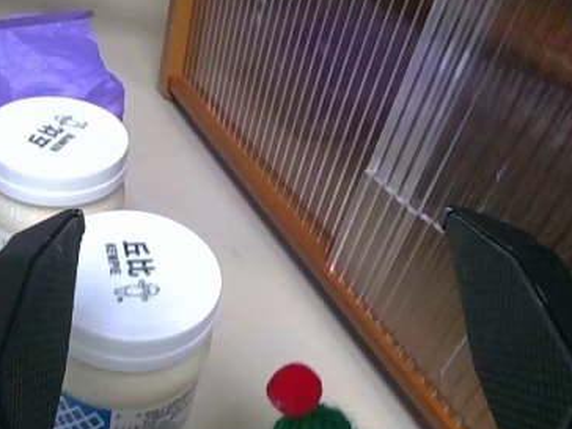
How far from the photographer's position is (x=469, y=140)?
23.3cm

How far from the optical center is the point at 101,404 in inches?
6.94

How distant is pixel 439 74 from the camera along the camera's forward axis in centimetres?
23.7

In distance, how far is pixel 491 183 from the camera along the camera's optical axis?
0.229 m

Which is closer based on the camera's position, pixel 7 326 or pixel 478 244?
pixel 7 326

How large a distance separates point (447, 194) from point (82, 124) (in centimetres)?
14.2

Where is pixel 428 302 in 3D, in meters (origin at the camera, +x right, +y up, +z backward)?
(0.057, -0.036, -0.260)

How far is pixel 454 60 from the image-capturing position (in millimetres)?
231

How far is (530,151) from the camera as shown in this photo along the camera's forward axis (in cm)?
21.6

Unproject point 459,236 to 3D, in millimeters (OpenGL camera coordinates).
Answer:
(29, -4, -107)

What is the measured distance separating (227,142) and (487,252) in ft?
0.956

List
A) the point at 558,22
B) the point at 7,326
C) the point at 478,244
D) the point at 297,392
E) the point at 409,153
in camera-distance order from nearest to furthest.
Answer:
1. the point at 7,326
2. the point at 478,244
3. the point at 297,392
4. the point at 558,22
5. the point at 409,153

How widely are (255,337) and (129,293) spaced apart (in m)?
0.125

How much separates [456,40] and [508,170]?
50mm

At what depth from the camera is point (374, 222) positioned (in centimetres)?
27.8

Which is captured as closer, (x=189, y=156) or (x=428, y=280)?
(x=428, y=280)

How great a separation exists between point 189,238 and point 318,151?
0.124 m

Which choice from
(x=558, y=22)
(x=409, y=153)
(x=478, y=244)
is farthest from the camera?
(x=409, y=153)

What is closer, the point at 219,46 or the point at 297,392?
the point at 297,392

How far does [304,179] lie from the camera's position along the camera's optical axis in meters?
0.318

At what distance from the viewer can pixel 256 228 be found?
351 mm

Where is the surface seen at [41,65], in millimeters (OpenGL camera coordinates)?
(-125, 77, -304)

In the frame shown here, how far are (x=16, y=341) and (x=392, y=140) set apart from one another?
209mm
